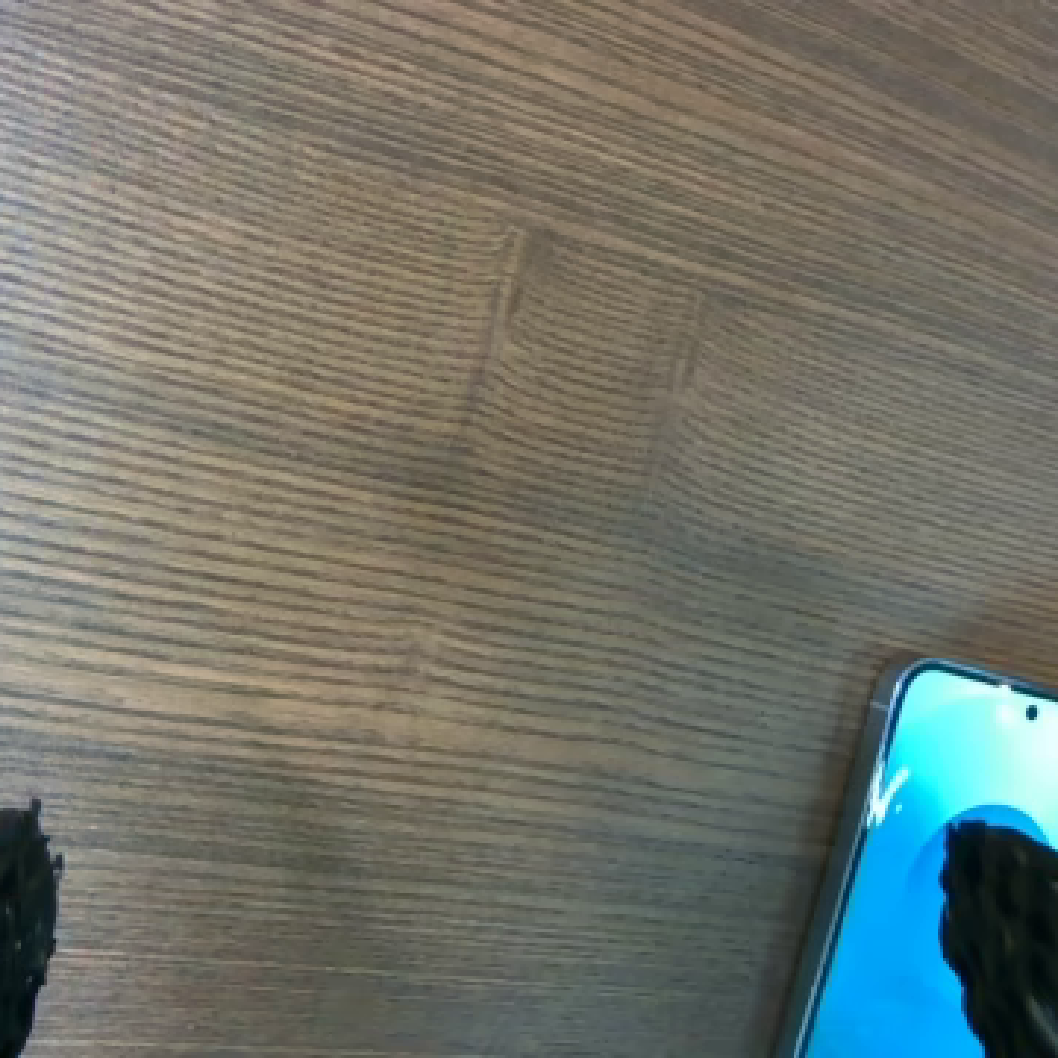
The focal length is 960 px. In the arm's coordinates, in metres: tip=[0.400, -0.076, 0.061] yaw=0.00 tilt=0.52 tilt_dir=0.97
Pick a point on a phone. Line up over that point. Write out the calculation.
Phone: pixel (994, 750)
Going straight down, the gripper lands at: (380, 709)
Error right in the picture: about 0.128 m
Error up in the picture: about -0.015 m
Picture right, in the arm's axes = (cos(yaw), sin(yaw)) = (cos(0.00), sin(0.00)) = (1.000, 0.000)
Picture up, in the arm's axes = (-sin(yaw), cos(yaw)) = (0.000, 1.000)
Move = error right * picture right + error up * picture up = 0.128 * (1.000, 0.000) + (-0.015) * (0.000, 1.000) = (0.128, -0.015) m
New position = tip + move = (0.400, -0.076) + (0.128, -0.015) = (0.528, -0.091) m
Length of the move = sqrt(0.128^2 + (-0.015)^2) = 0.129 m
Lined up already (within 0.02 m)? 0.129 >= 0.02, so no
